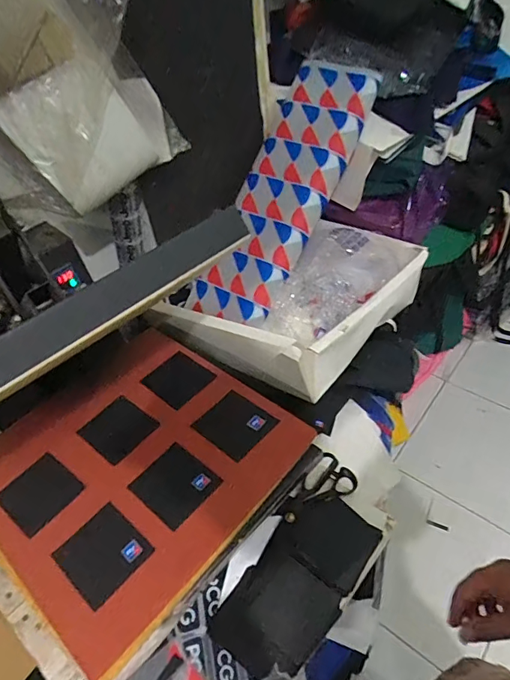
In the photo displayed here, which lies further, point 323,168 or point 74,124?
point 323,168

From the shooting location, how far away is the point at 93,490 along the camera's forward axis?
61.7cm

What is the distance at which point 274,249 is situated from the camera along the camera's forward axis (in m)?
0.880

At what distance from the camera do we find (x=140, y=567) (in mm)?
546

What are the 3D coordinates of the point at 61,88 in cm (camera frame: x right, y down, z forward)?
(-26.3, -34.2, 62.4)

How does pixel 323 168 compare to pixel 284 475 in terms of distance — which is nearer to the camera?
pixel 284 475

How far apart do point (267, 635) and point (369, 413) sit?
0.495 meters

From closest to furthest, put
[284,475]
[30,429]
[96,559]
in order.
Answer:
1. [96,559]
2. [284,475]
3. [30,429]

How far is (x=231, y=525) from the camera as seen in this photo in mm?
583

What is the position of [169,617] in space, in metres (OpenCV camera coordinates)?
(-0.097, 0.315, 0.520)

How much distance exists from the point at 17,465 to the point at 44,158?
44.4cm

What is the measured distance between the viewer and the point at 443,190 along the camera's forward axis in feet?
3.449

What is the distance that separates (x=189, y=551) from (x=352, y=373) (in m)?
0.521

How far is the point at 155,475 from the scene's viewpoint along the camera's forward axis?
0.625 meters

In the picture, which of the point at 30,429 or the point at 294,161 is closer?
the point at 30,429

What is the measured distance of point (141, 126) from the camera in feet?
2.362

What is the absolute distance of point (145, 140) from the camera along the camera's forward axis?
2.421 ft

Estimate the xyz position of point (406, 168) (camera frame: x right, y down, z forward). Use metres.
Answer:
(0.318, -0.361, 0.963)

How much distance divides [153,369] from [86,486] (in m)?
0.215

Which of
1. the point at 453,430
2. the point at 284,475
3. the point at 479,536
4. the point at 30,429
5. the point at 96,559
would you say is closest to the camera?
the point at 96,559

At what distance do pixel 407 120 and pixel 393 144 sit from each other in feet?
0.209

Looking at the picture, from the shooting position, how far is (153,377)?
0.754 metres

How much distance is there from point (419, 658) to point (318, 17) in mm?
1400
